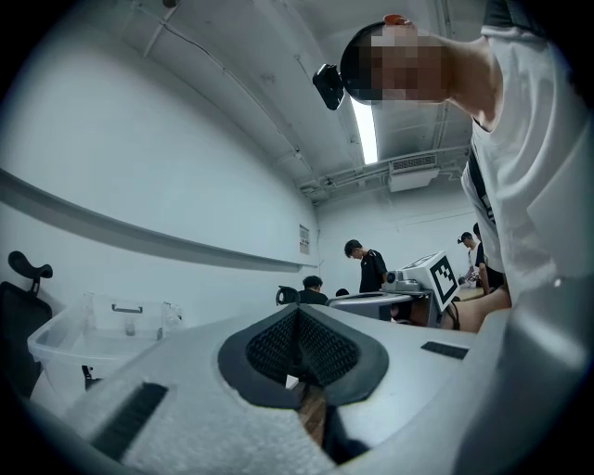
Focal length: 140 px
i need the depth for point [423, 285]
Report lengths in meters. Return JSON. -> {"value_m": 0.13}
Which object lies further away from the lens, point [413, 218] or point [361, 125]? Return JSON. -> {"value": "point [413, 218]"}
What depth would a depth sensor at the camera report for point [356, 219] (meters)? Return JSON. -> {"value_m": 2.79}
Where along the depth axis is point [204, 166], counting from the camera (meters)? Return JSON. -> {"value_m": 1.12}
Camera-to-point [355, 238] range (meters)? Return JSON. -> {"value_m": 2.74}
